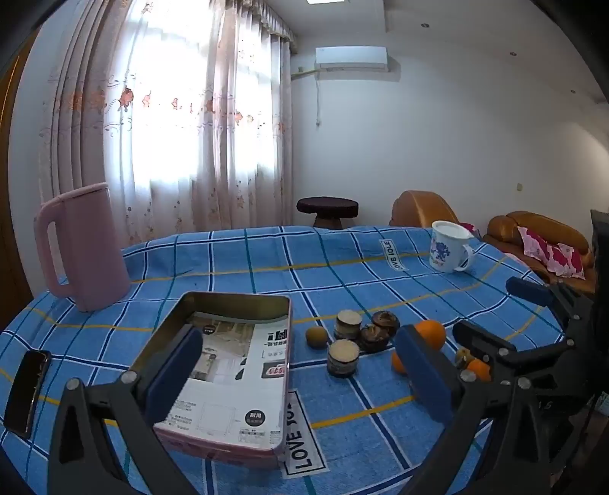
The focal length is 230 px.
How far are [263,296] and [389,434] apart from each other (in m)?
0.22

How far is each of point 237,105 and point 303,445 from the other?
193.3 cm

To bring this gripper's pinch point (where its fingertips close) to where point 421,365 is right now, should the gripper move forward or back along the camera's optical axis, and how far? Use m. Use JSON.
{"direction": "back", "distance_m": 0.053}

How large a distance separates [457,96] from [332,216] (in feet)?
6.94

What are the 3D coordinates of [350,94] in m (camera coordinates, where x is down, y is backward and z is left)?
(-1.854, -2.070, -0.592)

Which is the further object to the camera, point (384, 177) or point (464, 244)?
point (384, 177)

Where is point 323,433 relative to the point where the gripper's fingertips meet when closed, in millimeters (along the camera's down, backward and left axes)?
(118, -33, -23)

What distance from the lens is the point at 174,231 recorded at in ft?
3.89

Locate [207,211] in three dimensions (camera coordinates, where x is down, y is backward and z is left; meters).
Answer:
(-0.316, -1.388, 0.579)

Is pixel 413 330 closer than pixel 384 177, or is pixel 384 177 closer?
pixel 413 330

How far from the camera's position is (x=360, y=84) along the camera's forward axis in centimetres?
198.0

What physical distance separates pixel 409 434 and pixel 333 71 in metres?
2.99

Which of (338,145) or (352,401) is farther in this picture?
(338,145)

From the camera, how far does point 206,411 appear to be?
17.7 centimetres

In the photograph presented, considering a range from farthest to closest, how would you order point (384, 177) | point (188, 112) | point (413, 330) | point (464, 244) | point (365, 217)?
point (365, 217)
point (384, 177)
point (188, 112)
point (464, 244)
point (413, 330)

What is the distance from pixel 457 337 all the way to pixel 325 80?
113.62 inches

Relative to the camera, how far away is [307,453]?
0.475 feet

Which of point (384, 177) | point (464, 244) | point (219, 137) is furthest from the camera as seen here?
point (384, 177)

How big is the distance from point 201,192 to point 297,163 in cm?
153.3

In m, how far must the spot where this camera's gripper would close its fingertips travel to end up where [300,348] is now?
0.16

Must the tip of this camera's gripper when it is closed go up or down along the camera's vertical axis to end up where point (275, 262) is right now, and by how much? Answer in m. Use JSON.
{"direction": "up", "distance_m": 0.032}

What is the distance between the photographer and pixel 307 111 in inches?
90.07

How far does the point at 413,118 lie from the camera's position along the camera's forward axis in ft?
6.43

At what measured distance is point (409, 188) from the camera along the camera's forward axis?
2.28m

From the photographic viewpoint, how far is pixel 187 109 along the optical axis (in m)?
1.04

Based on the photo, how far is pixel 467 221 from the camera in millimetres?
2158

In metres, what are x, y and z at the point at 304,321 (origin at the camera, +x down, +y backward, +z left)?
(0.085, -0.315, -0.010)
